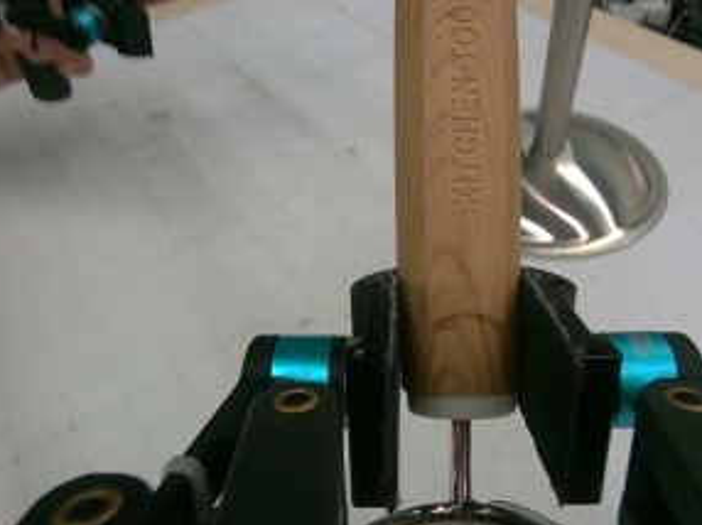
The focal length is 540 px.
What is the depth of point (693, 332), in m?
0.25
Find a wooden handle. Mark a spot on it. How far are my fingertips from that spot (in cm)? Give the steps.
Where the fingertips would meet: at (444, 324), depth ≈ 11.2 cm
Wooden handle: at (457, 202), depth ≈ 9.3 cm
Forward = object depth - fingertip depth = 9.3 - 11.2 = -1.9 cm
Right of the fingertips ≈ 0.1 cm
Down from the fingertips ≈ -2.2 cm
Distance = √(forward² + right² + down²) = √((-1.9)² + 0.1² + (-2.2)²) = 2.9 cm
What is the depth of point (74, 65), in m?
0.32
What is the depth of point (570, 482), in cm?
7.7
